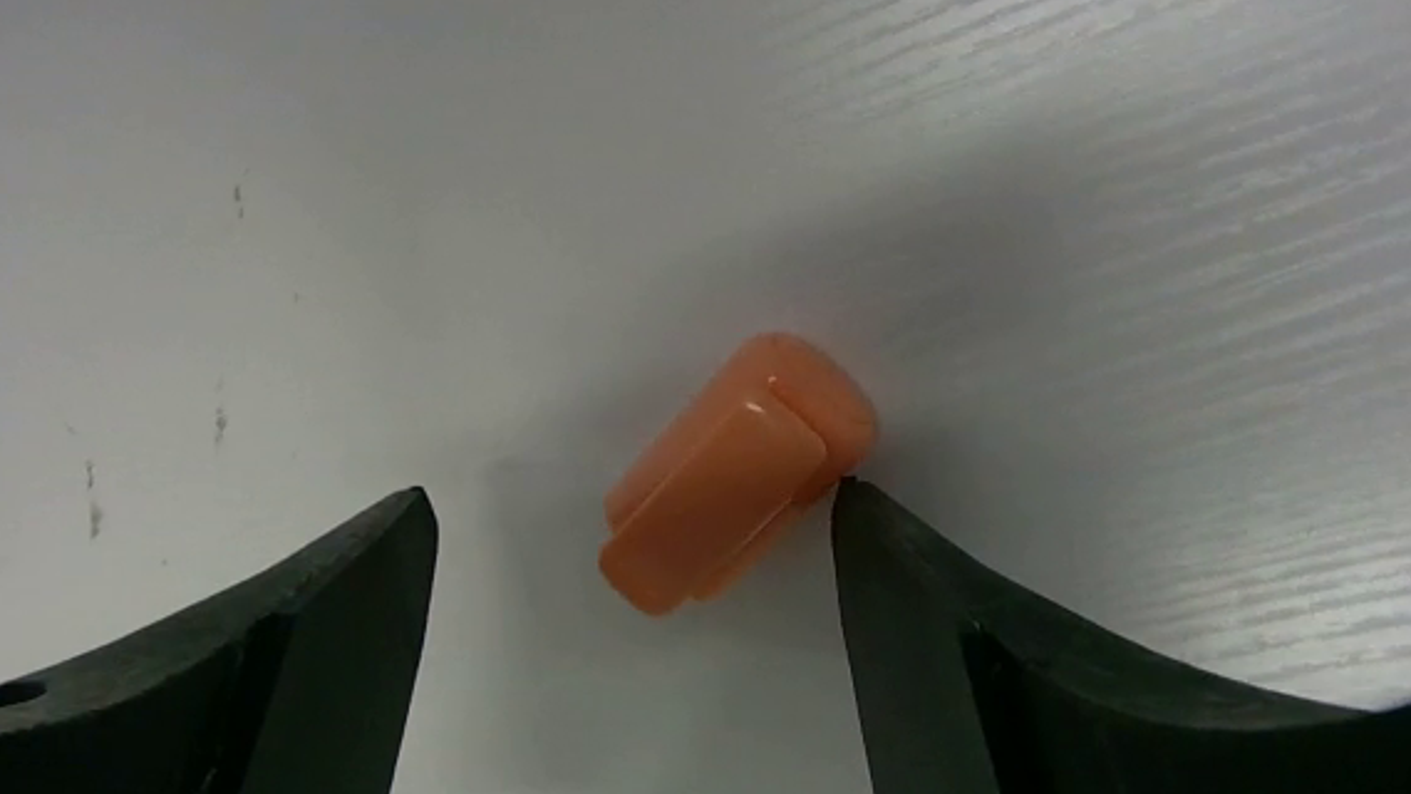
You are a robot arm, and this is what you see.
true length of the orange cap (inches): 1.8
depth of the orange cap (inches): 5.3
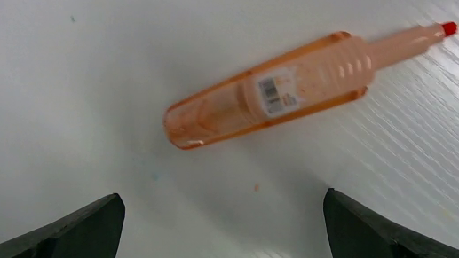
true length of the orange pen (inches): 4.9
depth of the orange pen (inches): 5.1
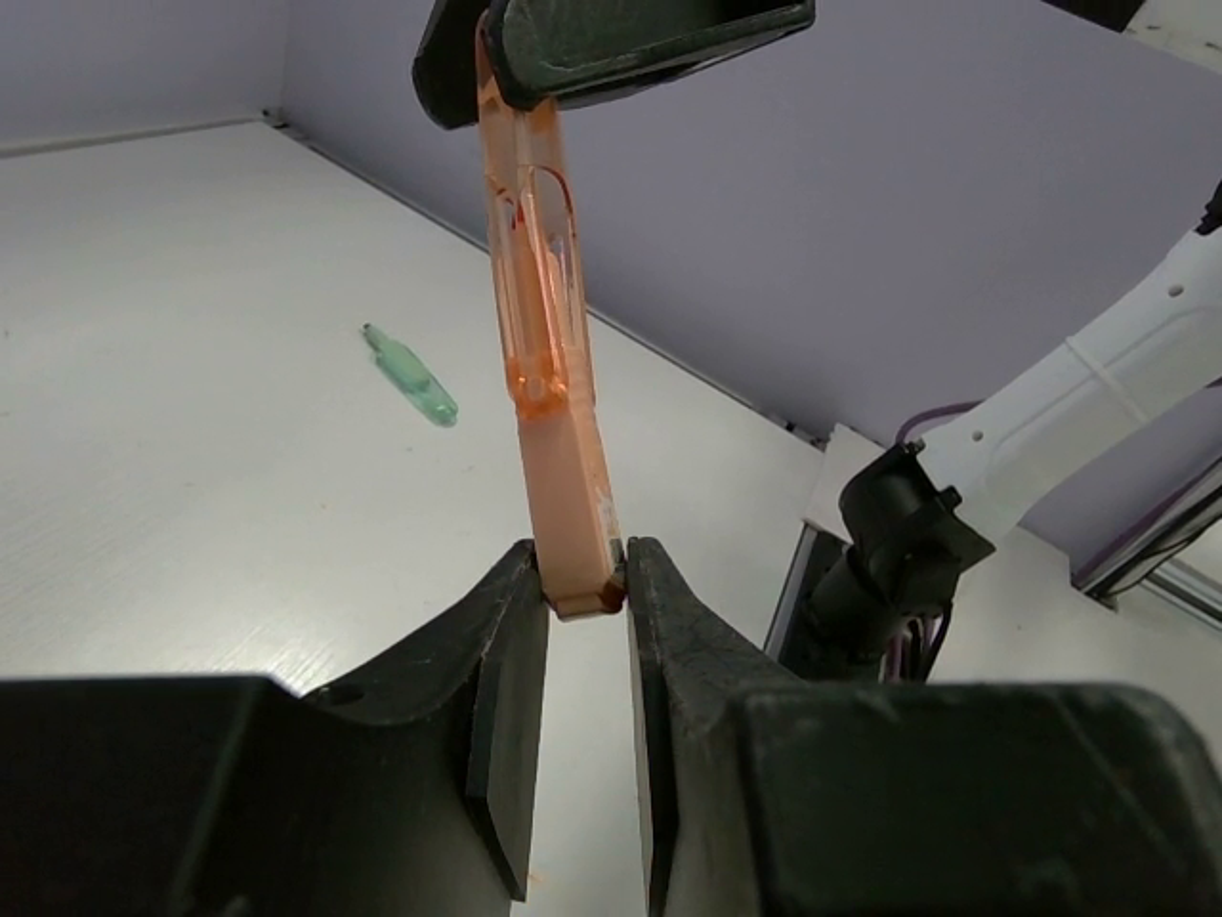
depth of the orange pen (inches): 5.6
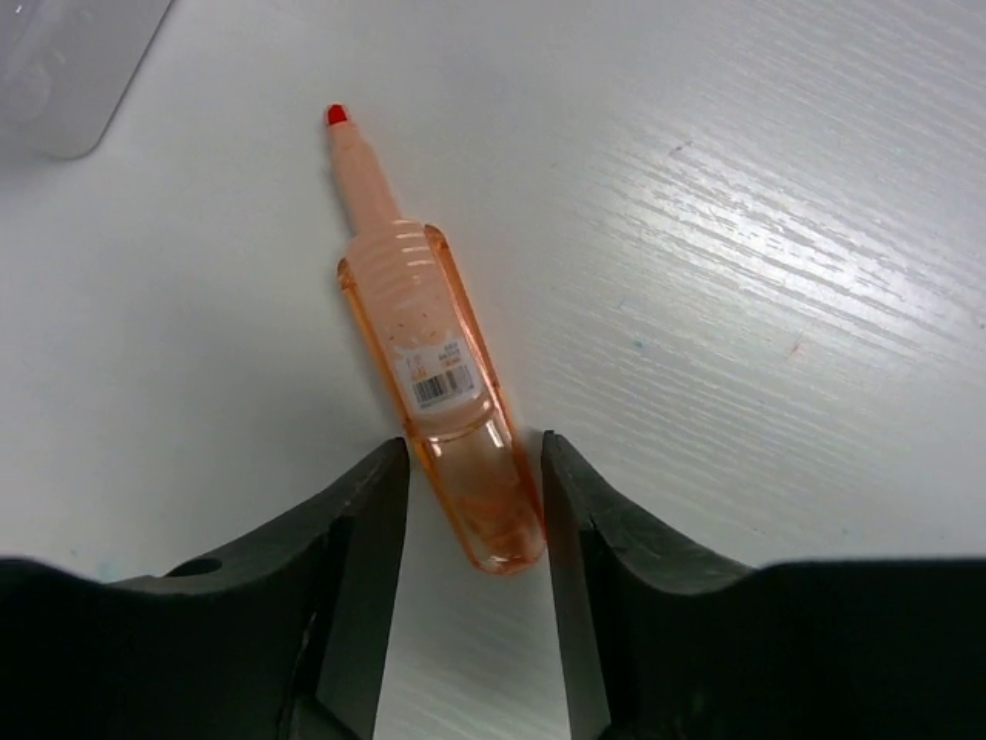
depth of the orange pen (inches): 5.4
